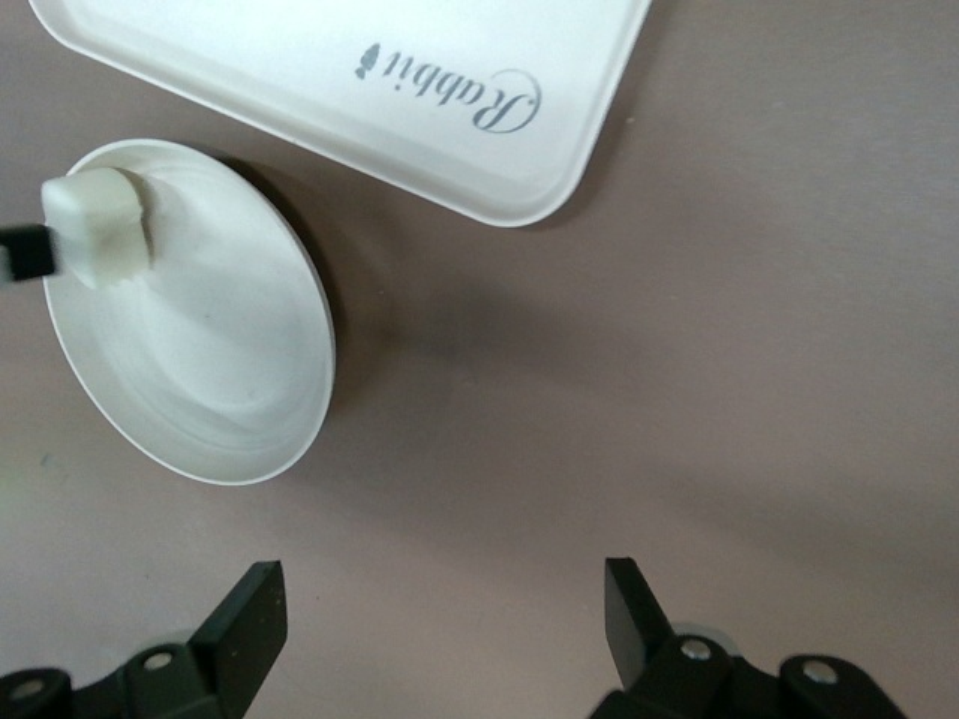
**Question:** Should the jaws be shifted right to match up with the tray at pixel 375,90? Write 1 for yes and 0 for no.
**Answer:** 0

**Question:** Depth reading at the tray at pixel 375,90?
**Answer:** 0.264 m.

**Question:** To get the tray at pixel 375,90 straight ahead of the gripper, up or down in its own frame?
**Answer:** Up.

